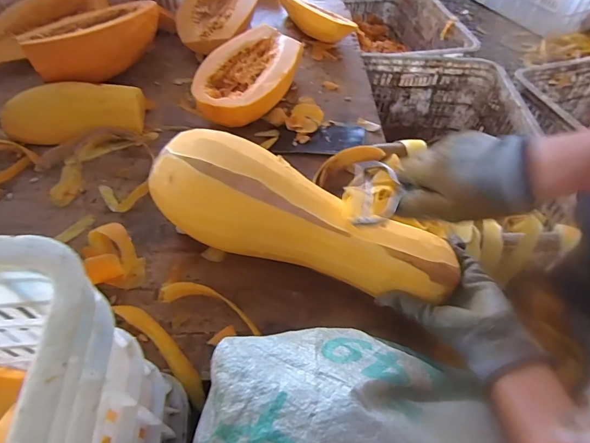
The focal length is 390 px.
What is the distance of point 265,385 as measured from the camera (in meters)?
0.31

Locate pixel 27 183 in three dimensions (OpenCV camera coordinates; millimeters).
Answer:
(-417, -60, 617)

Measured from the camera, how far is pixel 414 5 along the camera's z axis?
1197 millimetres

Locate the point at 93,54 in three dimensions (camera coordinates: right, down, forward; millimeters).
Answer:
(-353, -292, 688)

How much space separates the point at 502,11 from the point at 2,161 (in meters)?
1.83

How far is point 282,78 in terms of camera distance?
65.4 centimetres

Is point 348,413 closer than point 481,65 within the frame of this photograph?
Yes

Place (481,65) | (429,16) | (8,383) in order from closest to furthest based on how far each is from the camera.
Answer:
(8,383), (481,65), (429,16)

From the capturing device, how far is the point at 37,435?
6.79 inches

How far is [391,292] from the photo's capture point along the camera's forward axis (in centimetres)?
44.5

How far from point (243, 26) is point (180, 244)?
0.47 metres

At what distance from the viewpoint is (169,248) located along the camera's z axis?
1.802 ft

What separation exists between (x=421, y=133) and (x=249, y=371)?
0.89 m

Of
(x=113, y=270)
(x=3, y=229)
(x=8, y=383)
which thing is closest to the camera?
(x=8, y=383)

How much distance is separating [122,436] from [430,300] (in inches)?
12.71

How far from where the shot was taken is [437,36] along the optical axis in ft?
3.74

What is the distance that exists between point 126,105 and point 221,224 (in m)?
0.33

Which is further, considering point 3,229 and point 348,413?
point 3,229

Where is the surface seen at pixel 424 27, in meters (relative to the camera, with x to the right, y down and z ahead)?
(0.389, -0.583, 1.162)

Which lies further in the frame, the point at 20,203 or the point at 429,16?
the point at 429,16

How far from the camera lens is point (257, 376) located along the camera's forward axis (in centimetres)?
31.4

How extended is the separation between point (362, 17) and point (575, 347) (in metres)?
1.17

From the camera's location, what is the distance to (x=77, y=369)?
0.20 metres
